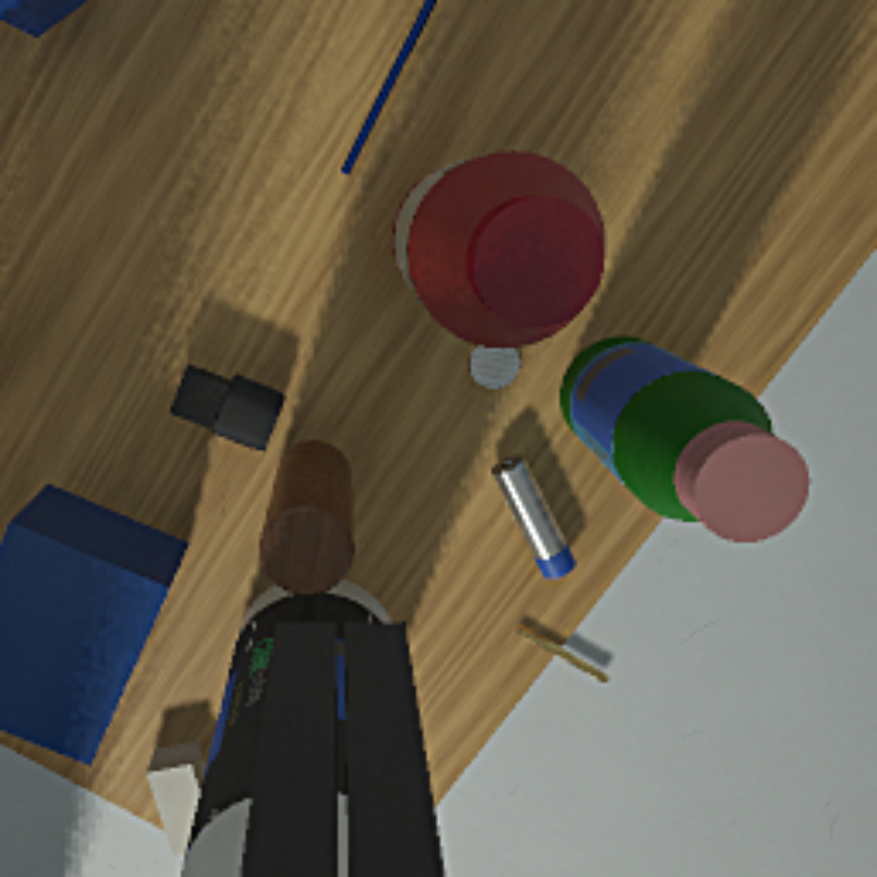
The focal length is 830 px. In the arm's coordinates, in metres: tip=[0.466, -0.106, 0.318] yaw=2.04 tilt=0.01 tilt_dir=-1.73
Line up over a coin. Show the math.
Coin: pixel (493, 366)
Going straight down, the gripper lands at: (342, 348)
Offset right in the image ~ 0.058 m
Offset up in the image ~ -0.007 m
Image right, in the arm's axes = (cos(yaw), sin(yaw)) = (cos(2.04), sin(2.04)) = (-0.452, 0.892)
Image up, in the arm's axes = (-sin(yaw), cos(yaw)) = (-0.892, -0.452)
Move = offset right * image right + offset up * image up = 0.058 * (-0.452, 0.892) + (-0.007) * (-0.892, -0.452) = (-0.020, 0.055) m
Target = tip + move = (0.466, -0.106) + (-0.020, 0.055) = (0.446, -0.051) m
Length of the move = sqrt((-0.020)**2 + 0.055**2) = 0.059 m
Lined up before the move (within 0.02 m)? 0.059 >= 0.02, so no
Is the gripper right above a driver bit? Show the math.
Driver bit: pixel (390, 83)
Going straight down, the gripper lands at: (342, 348)
Offset right in the image ~ 0.018 m
Offset up in the image ~ 0.096 m
Image right, in the arm's axes = (cos(yaw), sin(yaw)) = (cos(2.04), sin(2.04)) = (-0.452, 0.892)
Image up, in the arm's axes = (-sin(yaw), cos(yaw)) = (-0.892, -0.452)
Move = offset right * image right + offset up * image up = 0.018 * (-0.452, 0.892) + 0.096 * (-0.892, -0.452) = (-0.094, -0.027) m
Target = tip + move = (0.466, -0.106) + (-0.094, -0.027) = (0.372, -0.133) m
Length of the move = sqrt((-0.094)**2 + (-0.027)**2) = 0.098 m
Lined up (within 0.02 m)? 0.098 >= 0.02, so no
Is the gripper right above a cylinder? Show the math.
Cylinder: pixel (308, 520)
Going straight down, the gripper lands at: (342, 348)
Offset right in the image ~ -0.011 m
Offset up in the image ~ -0.040 m
Image right, in the arm's axes = (cos(yaw), sin(yaw)) = (cos(2.04), sin(2.04)) = (-0.452, 0.892)
Image up, in the arm's axes = (-sin(yaw), cos(yaw)) = (-0.892, -0.452)
Move = offset right * image right + offset up * image up = -0.011 * (-0.452, 0.892) + (-0.040) * (-0.892, -0.452) = (0.041, 0.008) m
Target = tip + move = (0.466, -0.106) + (0.041, 0.008) = (0.507, -0.098) m
Length of the move = sqrt(0.041**2 + 0.008**2) = 0.042 m
Lined up (within 0.02 m)? 0.042 >= 0.02, so no
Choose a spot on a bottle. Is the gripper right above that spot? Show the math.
Bottle: pixel (510, 250)
Going straight down, the gripper lands at: (342, 348)
Offset right in the image ~ 0.039 m
Offset up in the image ~ 0.045 m
Image right, in the arm's axes = (cos(yaw), sin(yaw)) = (cos(2.04), sin(2.04)) = (-0.452, 0.892)
Image up, in the arm's axes = (-sin(yaw), cos(yaw)) = (-0.892, -0.452)
Move = offset right * image right + offset up * image up = 0.039 * (-0.452, 0.892) + 0.045 * (-0.892, -0.452) = (-0.058, 0.014) m
Target = tip + move = (0.466, -0.106) + (-0.058, 0.014) = (0.408, -0.092) m
Length of the move = sqrt((-0.058)**2 + 0.014**2) = 0.060 m
Lined up (within 0.02 m)? 0.060 >= 0.02, so no
